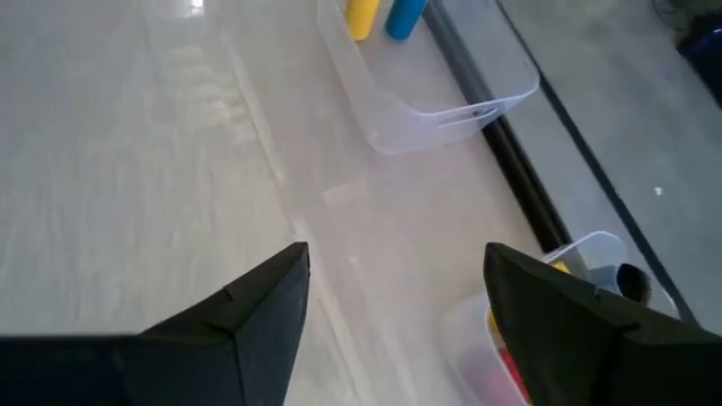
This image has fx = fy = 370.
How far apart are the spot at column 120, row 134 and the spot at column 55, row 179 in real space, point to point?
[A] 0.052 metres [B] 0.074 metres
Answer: A
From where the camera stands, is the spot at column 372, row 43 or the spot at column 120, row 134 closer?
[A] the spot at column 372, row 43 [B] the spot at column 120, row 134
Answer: B
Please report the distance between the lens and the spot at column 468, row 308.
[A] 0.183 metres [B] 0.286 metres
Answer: B
